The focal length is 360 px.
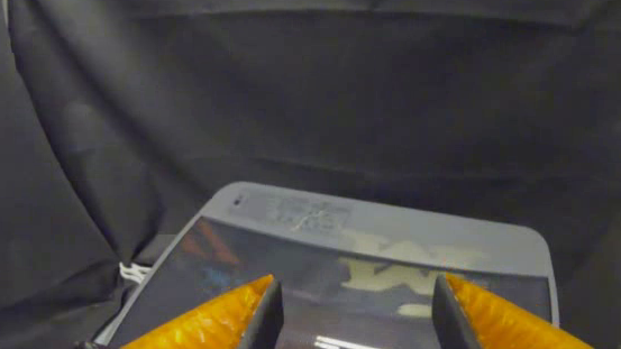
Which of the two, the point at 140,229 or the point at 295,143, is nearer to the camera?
the point at 295,143

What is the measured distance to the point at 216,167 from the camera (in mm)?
528

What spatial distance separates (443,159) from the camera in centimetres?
40.3

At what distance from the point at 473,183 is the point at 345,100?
19.6 cm

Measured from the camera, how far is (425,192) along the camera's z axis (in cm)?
44.5

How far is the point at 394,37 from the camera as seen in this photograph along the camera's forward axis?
1.043 feet

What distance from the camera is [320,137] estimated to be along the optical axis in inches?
17.00

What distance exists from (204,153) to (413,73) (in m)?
0.323

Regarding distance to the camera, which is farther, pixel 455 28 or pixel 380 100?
pixel 380 100

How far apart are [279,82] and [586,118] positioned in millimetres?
354

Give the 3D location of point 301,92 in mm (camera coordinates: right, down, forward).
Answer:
(-11, -104, 396)

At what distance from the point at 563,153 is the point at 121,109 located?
0.614 metres

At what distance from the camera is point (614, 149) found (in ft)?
1.050

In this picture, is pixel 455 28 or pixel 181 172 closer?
pixel 455 28

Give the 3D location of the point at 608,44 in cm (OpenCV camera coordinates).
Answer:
(29.1, -14.3, 24.3)

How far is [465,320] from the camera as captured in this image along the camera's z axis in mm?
112

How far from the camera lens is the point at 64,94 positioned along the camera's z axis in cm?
44.6
